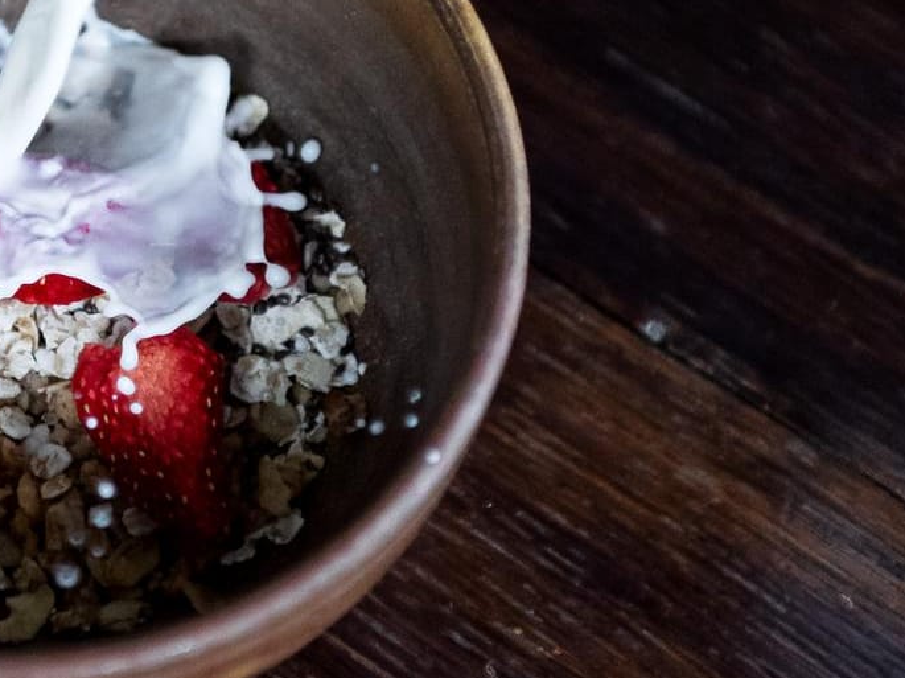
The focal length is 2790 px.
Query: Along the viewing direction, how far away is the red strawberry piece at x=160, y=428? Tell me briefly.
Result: 0.398m.
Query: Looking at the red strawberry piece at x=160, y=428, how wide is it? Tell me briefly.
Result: It measures about 0.018m.
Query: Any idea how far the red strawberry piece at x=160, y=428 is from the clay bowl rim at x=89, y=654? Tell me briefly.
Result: The distance is about 0.063m.
